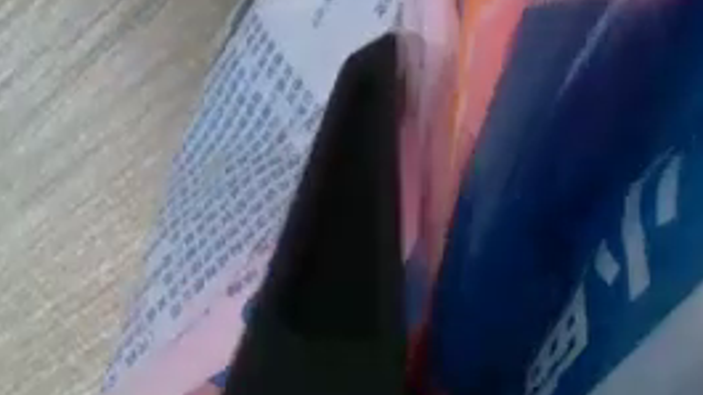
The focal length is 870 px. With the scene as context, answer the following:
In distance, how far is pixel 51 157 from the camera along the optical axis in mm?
226

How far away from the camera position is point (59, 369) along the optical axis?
245mm

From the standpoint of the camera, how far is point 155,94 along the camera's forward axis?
216 millimetres

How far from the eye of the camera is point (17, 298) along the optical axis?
0.790 ft

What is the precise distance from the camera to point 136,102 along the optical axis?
0.713 feet

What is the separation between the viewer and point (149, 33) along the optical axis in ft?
0.693

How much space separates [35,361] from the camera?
24.6cm

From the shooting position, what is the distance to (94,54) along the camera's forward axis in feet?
0.707

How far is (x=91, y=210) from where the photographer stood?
0.229 metres
